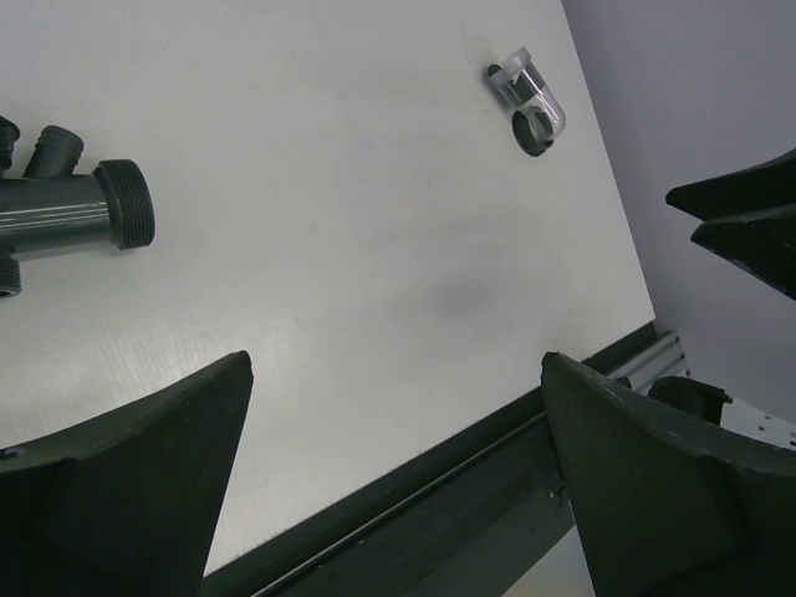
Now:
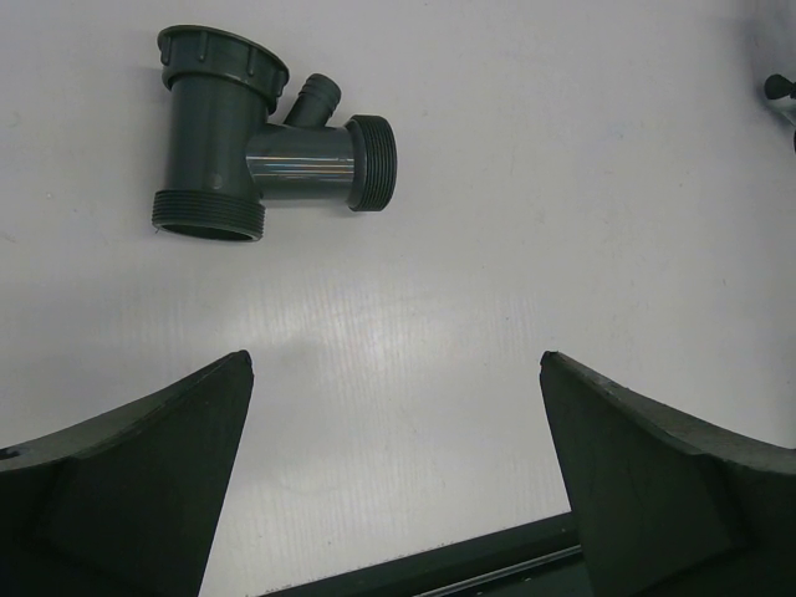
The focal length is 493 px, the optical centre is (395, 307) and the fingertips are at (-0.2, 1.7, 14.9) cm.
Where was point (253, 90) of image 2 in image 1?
out of view
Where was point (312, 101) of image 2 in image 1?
[51, 152]
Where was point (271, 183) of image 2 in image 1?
[20, 236]
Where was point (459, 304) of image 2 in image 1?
[249, 316]
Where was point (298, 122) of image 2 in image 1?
[39, 174]
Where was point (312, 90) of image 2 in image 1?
[49, 141]
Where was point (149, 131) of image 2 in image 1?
out of view
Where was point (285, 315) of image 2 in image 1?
[68, 360]
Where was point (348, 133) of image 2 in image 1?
[96, 179]
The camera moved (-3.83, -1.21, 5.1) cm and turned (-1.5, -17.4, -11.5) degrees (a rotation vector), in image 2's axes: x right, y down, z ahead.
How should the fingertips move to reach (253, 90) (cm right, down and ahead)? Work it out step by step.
Match in image 1: out of view, so can't triangulate
Estimated depth ≈ 25.0 cm
Right of the camera = (x − centre x) × depth ÷ focal length = (253 − 395) × 25.0 ÷ 493 = -7.2 cm
Down from the camera = (y − centre y) × depth ÷ focal length = (90 − 307) × 25.0 ÷ 493 = -11.0 cm
From the fingertips = (right, down, depth) − fingertips = (-7.2, -11.0, 25.0) − (-0.2, 1.7, 14.9) = (-7.0, -12.7, 10.1) cm
Is that point where the fingertips would close? no
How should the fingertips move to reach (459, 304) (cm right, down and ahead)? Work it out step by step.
Match in image 1: (249, 316)
Lens distortion: small
Corrected for the turn = (249, 316) rotated by (1.5, 17.4, 11.5) degrees = (404, 290)
Parallax in x = 404 − 459 = -55 px
Pixels from centre = 404 − 395 = 9 px
Depth = (focal length × move right − pixels from centre × move ahead) ÷ parallax = (493 × (-3.83) − 9 × 5.1) ÷ (-55) = (-1888.19 − 45.9) ÷ (-55) = -1934.09 ÷ (-55) = 35.2 cm
Right of the camera = (x − centre x) × depth ÷ focal length = (459 − 395) × 35.2 ÷ 493 = 4.6 cm
Down from the camera = (y − centre y) × depth ÷ focal length = (304 − 307) × 35.2 ÷ 493 = -0.2 cm
From the fingertips = (right, down, depth) − fingertips = (4.6, -0.2, 35.2) − (-0.2, 1.7, 14.9) = (4.8, -1.9, 20.3) cm
Is that point where the fingertips would close? no
